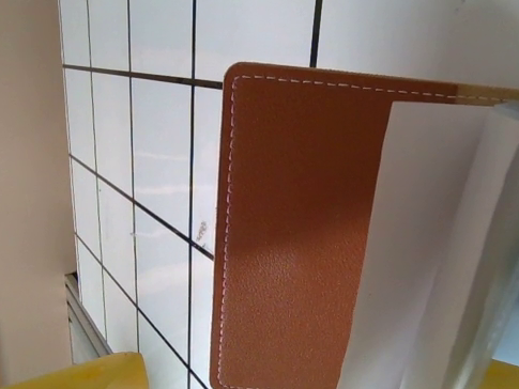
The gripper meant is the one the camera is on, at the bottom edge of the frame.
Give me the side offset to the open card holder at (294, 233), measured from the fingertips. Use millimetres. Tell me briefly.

Probably 3 mm to the right.

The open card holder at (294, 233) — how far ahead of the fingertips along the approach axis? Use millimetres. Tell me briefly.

Close to 28 mm.

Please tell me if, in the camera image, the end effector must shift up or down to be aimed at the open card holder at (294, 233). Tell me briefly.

Up.

